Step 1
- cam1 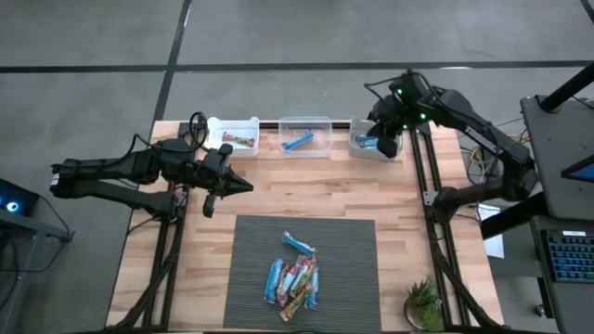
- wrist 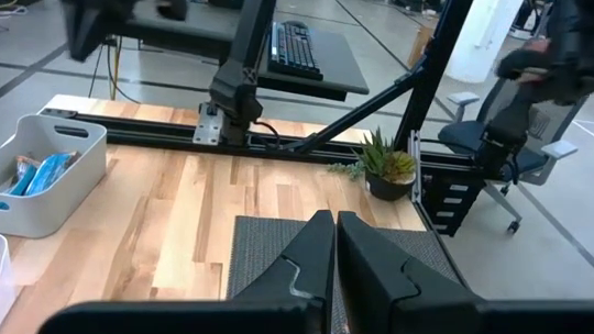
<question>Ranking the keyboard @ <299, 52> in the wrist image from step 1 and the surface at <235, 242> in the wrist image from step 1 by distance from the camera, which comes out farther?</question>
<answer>the keyboard @ <299, 52> in the wrist image from step 1</answer>
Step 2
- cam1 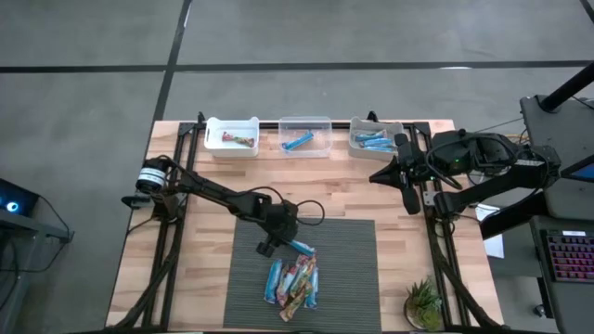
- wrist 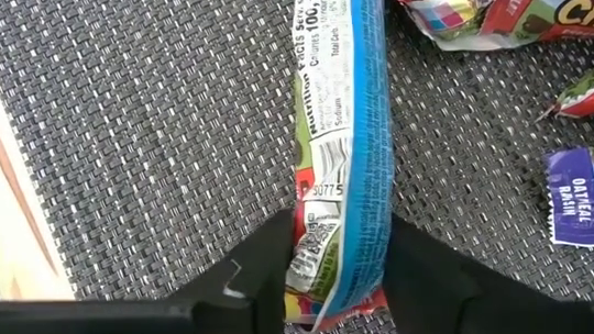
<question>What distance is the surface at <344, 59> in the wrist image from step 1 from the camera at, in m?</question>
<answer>1.207 m</answer>
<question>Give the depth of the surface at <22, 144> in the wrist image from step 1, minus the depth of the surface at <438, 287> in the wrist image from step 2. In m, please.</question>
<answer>0.515 m</answer>
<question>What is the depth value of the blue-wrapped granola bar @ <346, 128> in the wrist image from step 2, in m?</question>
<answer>0.084 m</answer>
